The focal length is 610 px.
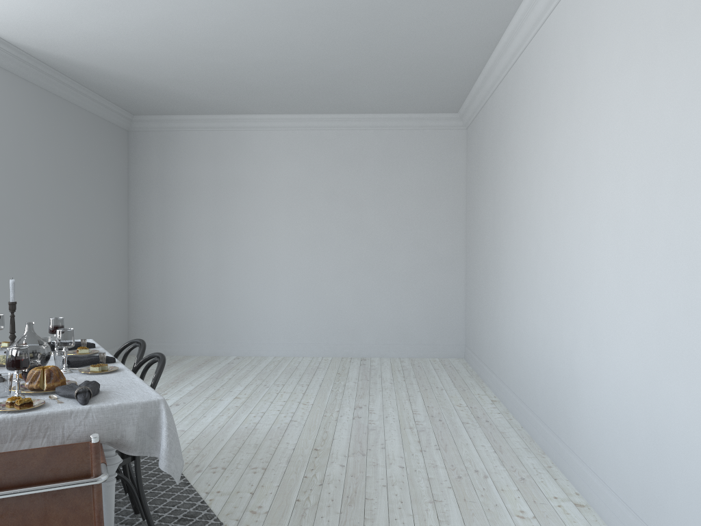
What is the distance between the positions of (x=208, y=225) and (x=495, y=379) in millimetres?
4502

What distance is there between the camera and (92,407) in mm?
2304

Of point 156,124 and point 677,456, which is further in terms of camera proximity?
point 156,124

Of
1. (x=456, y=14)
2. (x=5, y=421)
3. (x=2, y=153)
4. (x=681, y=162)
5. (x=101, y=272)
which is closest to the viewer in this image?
(x=5, y=421)

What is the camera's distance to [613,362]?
126 inches

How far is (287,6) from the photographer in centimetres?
471

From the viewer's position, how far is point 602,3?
3369 millimetres

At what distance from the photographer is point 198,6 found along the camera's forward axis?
4712 mm

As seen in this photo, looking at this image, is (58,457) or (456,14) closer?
(58,457)

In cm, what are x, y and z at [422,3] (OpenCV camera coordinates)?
(55, -198, 464)

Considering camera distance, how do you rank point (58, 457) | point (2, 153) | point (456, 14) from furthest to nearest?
point (2, 153), point (456, 14), point (58, 457)

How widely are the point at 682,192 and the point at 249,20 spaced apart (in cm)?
374

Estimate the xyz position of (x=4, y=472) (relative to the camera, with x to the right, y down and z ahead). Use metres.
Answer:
(-1.08, 0.65, 1.89)

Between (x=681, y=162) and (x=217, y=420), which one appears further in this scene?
(x=217, y=420)

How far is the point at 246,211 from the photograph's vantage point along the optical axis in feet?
27.9

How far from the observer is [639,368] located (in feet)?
9.46

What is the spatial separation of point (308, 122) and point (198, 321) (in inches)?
125

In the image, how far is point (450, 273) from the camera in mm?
8393

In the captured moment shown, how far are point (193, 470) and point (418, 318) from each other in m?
4.89

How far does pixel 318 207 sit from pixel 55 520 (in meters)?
6.70

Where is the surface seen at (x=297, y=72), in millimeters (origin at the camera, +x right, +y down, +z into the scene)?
(-562, -2011, 6427)

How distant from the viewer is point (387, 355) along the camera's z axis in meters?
8.42

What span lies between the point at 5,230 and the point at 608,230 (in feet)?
17.3
